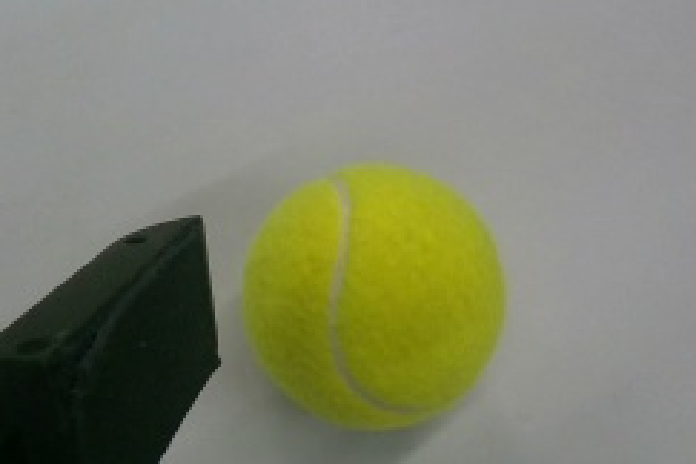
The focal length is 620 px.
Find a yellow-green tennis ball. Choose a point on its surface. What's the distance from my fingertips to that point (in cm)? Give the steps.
Where the fingertips would meet: pixel (473, 249), depth ≈ 11.2 cm
Yellow-green tennis ball: pixel (373, 296), depth ≈ 13.1 cm
Ahead = object depth − fingertip depth = 13.1 − 11.2 = 1.9 cm
Right of the fingertips ≈ -1.9 cm
Down from the fingertips ≈ 1.0 cm
Straight-line distance = √(ahead² + right² + down²) = √(1.9² + (-1.9)² + 1.0²) = 2.9 cm
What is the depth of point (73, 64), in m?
0.200
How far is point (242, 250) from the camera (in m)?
0.193
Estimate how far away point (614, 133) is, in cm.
26.0
